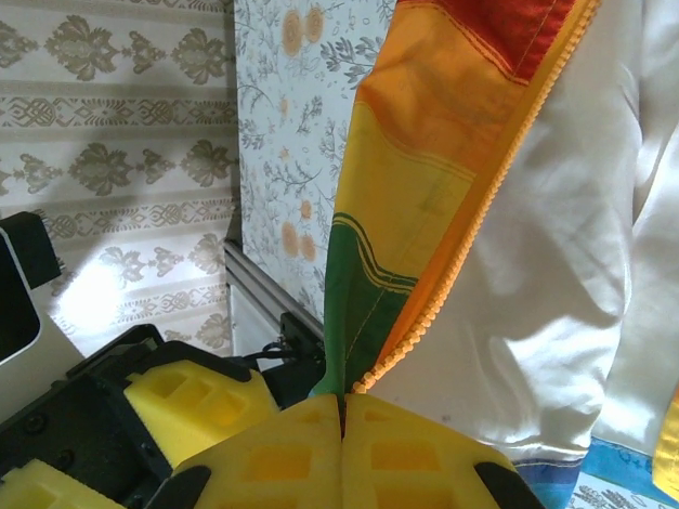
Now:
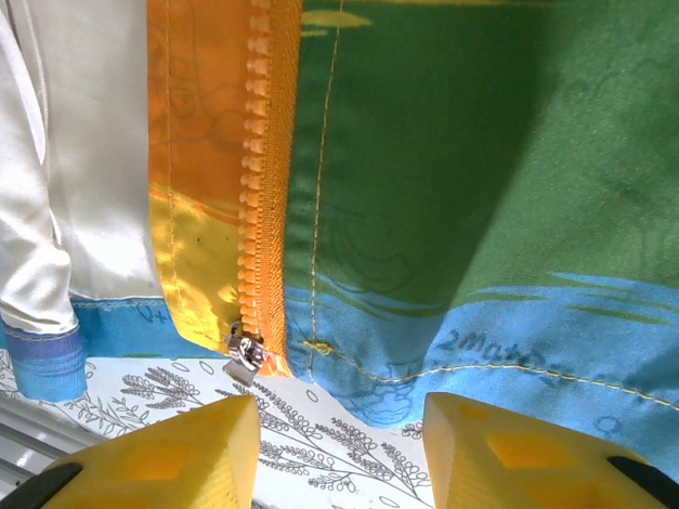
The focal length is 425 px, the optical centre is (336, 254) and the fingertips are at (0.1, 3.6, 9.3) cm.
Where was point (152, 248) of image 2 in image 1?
[658, 428]
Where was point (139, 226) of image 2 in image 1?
[649, 411]
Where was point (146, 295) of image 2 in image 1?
[632, 447]
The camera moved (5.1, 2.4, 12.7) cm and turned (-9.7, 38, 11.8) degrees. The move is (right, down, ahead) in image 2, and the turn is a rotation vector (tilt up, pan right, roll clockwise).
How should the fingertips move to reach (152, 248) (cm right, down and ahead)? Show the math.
Match in image 1: (658, 428)
Lens distortion: small
Corrected for the turn = (658, 428) rotated by (9.7, -38, -11.8) degrees = (340, 293)
Parallax in x = 340 - 152 = 188 px
Pixels from centre = 340 - 336 = 4 px
Depth = (focal length * move right - pixels from centre * move ahead) / parallax = (425 * 5.1 - 4 * 12.7) / 188 = (2167.5 - 50.8) / 188 = 2116.7 / 188 = 11.3 cm
Right of the camera = (x - centre x) * depth / focal length = (152 - 336) * 11.3 / 425 = -4.9 cm
Down from the camera = (y - centre y) * depth / focal length = (248 - 254) * 11.3 / 425 = -0.2 cm
From the fingertips = (right, down, depth) - fingertips = (-4.9, -0.2, 11.3) - (0.1, 3.6, 9.3) = (-5.0, -3.8, 2.0) cm
Would closing now pinch that exact spot? no
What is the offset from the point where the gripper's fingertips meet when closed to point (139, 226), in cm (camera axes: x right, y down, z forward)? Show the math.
Match in image 1: (649, 411)
Lens distortion: small
Corrected for the turn = (649, 411) rotated by (9.7, -38, -11.8) degrees = (333, 283)
Parallax in x = 333 - 139 = 194 px
Pixels from centre = 333 - 336 = -3 px
Depth = (focal length * move right - pixels from centre * move ahead) / parallax = (425 * 5.1 - (-3) * 12.7) / 194 = (2167.5 - (-38.1)) / 194 = 2205.6 / 194 = 11.4 cm
Right of the camera = (x - centre x) * depth / focal length = (139 - 336) * 11.4 / 425 = -5.3 cm
Down from the camera = (y - centre y) * depth / focal length = (226 - 254) * 11.4 / 425 = -0.8 cm
From the fingertips = (right, down, depth) - fingertips = (-5.3, -0.8, 11.4) - (0.1, 3.6, 9.3) = (-5.4, -4.4, 2.1) cm
Would closing now pinch that exact spot? no
